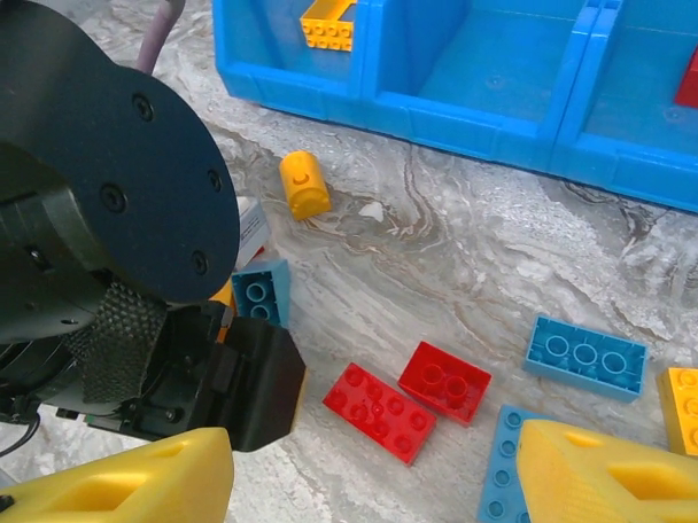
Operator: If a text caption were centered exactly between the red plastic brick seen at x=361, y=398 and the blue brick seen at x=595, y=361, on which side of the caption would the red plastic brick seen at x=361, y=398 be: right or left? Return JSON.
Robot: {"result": "left"}
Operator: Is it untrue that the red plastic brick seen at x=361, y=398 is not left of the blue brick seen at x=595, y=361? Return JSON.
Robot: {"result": "yes"}
